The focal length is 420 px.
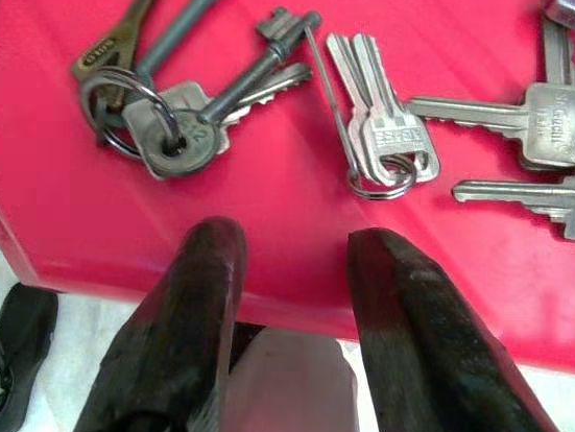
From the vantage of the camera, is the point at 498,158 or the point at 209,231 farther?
the point at 498,158

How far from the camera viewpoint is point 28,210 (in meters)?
0.113

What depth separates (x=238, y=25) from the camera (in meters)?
0.124

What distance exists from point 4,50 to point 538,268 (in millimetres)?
165

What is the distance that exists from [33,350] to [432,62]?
0.575m

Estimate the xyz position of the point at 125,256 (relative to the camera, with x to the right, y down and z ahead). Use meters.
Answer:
(-0.044, 0.011, 0.112)

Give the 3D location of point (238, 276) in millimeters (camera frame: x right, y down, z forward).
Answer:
(-11, 14, 93)

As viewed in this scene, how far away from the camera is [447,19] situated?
0.412 ft

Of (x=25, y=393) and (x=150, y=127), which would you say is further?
(x=25, y=393)

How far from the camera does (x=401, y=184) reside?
0.111m

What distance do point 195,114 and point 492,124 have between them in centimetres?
8.2

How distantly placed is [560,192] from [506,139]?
0.066 ft

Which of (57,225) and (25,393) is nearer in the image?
(57,225)

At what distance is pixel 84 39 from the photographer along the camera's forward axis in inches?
4.82

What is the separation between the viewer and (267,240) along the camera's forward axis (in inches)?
4.42

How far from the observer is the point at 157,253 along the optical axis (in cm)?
11.2

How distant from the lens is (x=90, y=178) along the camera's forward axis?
11.5 cm
